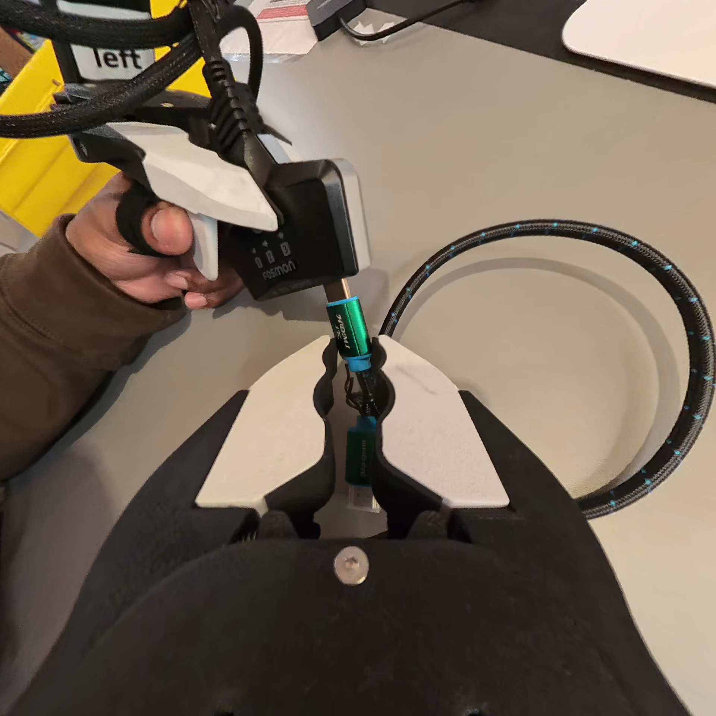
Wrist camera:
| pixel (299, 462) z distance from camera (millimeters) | 71 |
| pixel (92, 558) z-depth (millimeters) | 210 |
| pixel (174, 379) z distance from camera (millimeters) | 239 |
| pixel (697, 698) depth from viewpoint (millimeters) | 96 |
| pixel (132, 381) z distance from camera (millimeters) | 259 |
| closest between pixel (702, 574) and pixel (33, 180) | pixel (702, 574) |
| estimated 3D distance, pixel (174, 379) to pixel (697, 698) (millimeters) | 305 |
